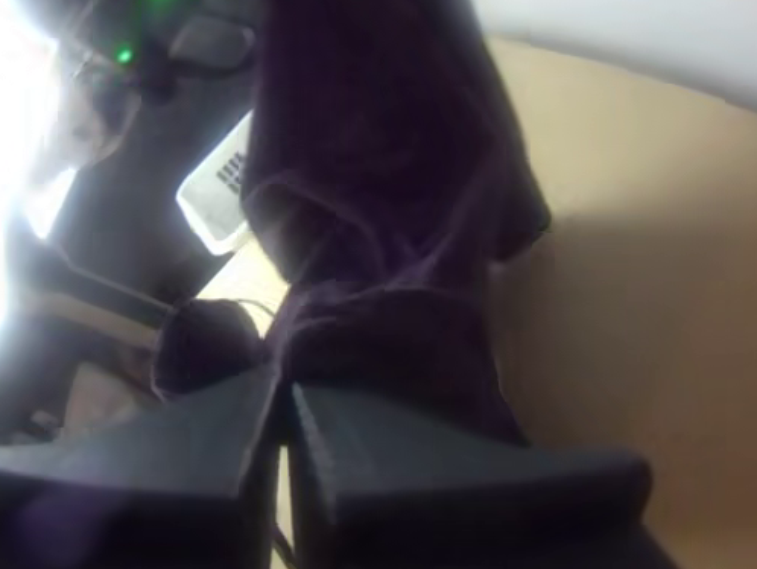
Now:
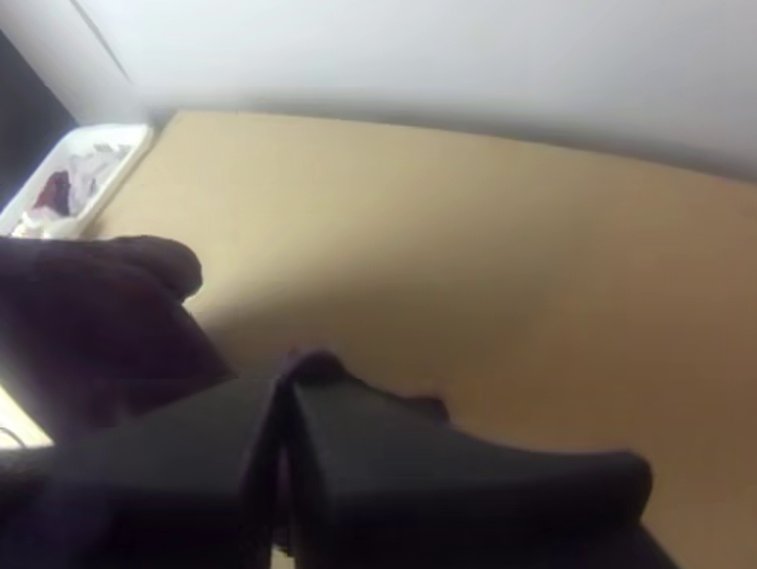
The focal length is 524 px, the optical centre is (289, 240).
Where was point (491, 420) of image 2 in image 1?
[721, 361]
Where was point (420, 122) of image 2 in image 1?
[675, 79]
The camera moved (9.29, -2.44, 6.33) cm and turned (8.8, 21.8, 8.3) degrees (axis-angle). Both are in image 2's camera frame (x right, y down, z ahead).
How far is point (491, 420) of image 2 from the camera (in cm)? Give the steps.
In image 1: (721, 361)
Lens distortion: too large to triangulate
Estimated depth ≈ 40.0 cm
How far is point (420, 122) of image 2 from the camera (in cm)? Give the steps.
In image 1: (675, 79)
Lens distortion: too large to triangulate
Estimated depth ≈ 80.1 cm
